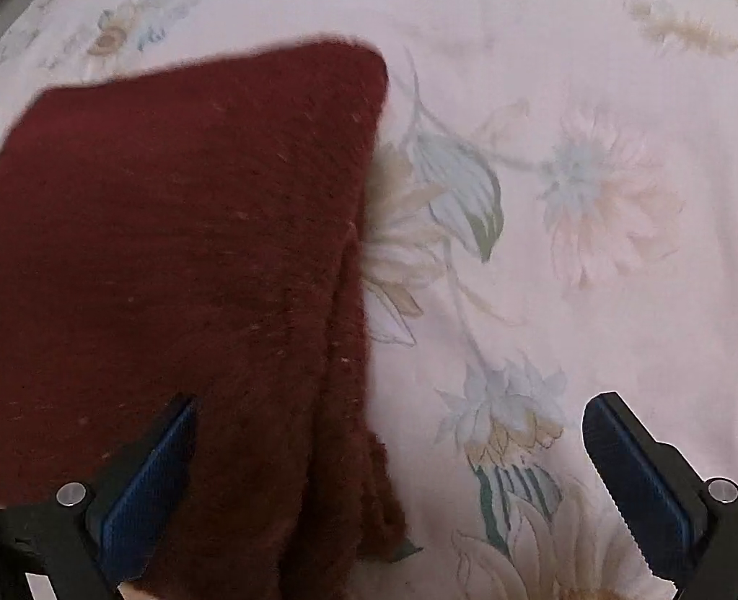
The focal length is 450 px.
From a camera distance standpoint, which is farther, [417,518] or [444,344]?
[444,344]

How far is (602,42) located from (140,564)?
31.4 cm

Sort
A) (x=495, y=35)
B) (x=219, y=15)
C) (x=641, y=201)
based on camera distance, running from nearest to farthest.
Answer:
(x=641, y=201) < (x=495, y=35) < (x=219, y=15)

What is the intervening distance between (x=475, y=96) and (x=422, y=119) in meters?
0.032

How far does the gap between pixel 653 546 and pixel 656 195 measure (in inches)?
6.40

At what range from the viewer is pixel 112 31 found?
1.237 feet

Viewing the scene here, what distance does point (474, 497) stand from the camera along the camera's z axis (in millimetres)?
149

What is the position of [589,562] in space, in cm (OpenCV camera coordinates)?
(7.7, 9.8, 12.7)

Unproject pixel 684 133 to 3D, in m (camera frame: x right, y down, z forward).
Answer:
(0.163, -0.084, 0.176)

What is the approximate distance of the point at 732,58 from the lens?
0.607 ft

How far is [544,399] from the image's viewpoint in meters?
0.156

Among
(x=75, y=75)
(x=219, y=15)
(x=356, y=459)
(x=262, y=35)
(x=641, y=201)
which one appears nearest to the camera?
(x=356, y=459)

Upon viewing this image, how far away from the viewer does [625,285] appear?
0.161m

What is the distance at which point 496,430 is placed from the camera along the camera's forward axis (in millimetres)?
157

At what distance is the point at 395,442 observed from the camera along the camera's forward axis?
0.165m

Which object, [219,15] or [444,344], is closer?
[444,344]

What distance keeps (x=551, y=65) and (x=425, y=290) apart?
0.152 m

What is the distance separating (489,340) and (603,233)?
0.228ft

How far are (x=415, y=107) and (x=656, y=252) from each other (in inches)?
5.63

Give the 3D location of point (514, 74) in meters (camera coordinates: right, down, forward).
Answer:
(0.079, -0.124, 0.214)

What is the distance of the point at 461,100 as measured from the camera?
8.49 inches

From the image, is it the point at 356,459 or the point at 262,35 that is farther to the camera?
the point at 262,35

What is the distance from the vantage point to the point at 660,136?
0.588ft
